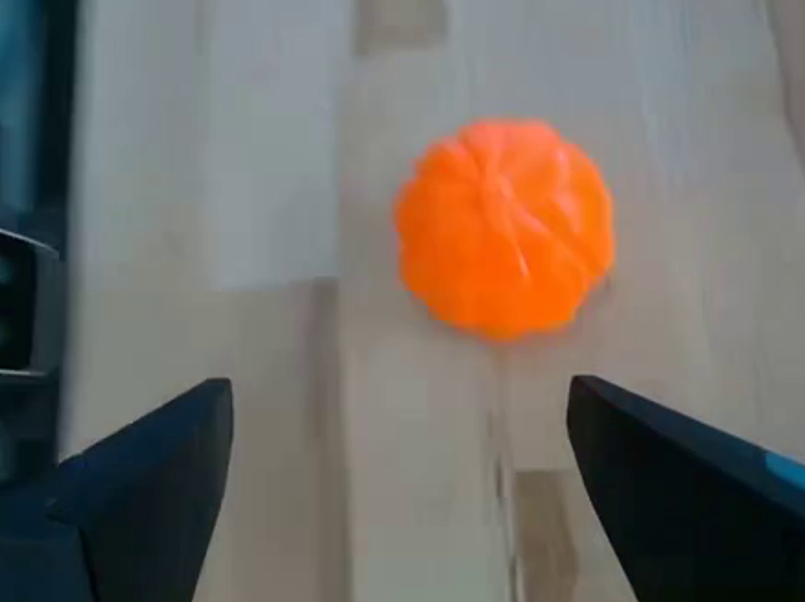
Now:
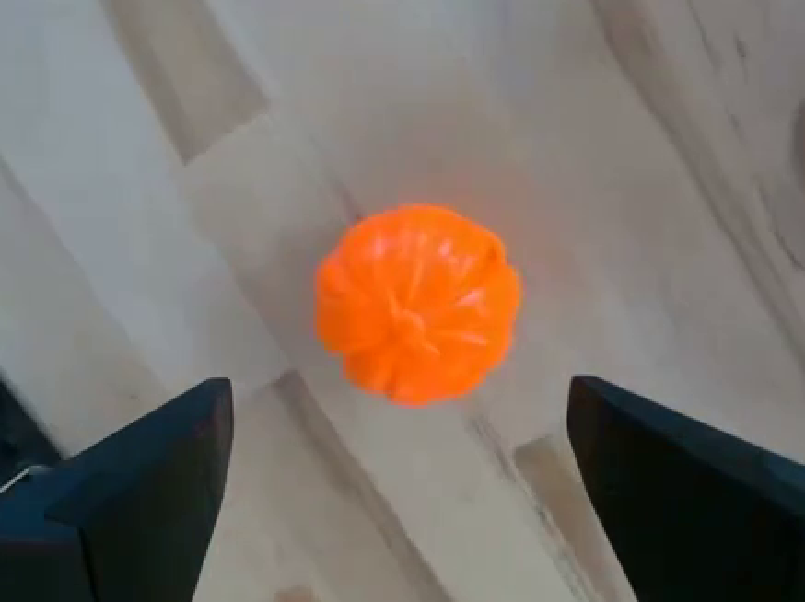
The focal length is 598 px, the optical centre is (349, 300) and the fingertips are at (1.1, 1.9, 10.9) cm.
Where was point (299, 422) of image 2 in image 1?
[312, 338]
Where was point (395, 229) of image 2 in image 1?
[520, 126]
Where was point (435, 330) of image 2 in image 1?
[524, 213]
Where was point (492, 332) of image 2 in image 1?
[579, 256]
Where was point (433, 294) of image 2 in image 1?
[532, 182]
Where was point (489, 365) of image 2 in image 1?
[559, 309]
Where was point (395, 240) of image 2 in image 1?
[516, 130]
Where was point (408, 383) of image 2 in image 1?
[472, 274]
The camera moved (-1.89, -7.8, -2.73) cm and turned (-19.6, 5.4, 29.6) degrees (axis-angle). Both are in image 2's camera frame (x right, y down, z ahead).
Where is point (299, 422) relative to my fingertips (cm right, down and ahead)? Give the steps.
In image 1: (312, 338)
Lens distortion: small
With the camera's turn undone = (312, 338) rotated by (19.6, -5.4, -29.6) degrees = (226, 167)
Parallax in y = 167 − 422 = -255 px
Pixels from centre = 167 − 300 = -133 px
Depth = (focal length × move down − pixels from centre × move ahead) / parallax = (598 × (-7.8) − (-133) × (-2.73)) / (-255) = (-4664.4 − 363.09) / (-255) = -5027.49 / (-255) = 19.7 cm
Right of the camera = (x − centre x) × depth / focal length = (299 − 349) × 19.7 / 598 = -1.6 cm
Down from the camera = (y − centre y) × depth / focal length = (422 − 300) × 19.7 / 598 = 4.0 cm
From the fingertips = (right, down, depth) − fingertips = (-1.6, 4.0, 19.7) − (1.1, 1.9, 10.9) = (-2.7, 2.1, 8.8) cm
Would the fingertips close on that exact spot? no
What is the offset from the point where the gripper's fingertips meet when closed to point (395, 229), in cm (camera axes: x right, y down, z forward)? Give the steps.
In image 1: (520, 126)
Lens distortion: small
With the camera's turn undone = (520, 126) rotated by (19.6, -5.4, -29.6) degrees = (305, -181)
Parallax in y = -181 − 229 = -410 px
Pixels from centre = -181 − 300 = -481 px
Depth = (focal length × move down − pixels from centre × move ahead) / parallax = (598 × (-7.8) − (-481) × (-2.73)) / (-410) = (-4664.4 − 1313.13) / (-410) = -5977.53 / (-410) = 14.6 cm
Right of the camera = (x − centre x) × depth / focal length = (395 − 349) × 14.6 / 598 = 1.1 cm
Down from the camera = (y − centre y) × depth / focal length = (229 − 300) × 14.6 / 598 = -1.7 cm
From the fingertips = (right, down, depth) − fingertips = (1.1, -1.7, 14.6) − (1.1, 1.9, 10.9) = (0.0, -3.6, 3.7) cm
Would the fingertips close on that exact spot? no
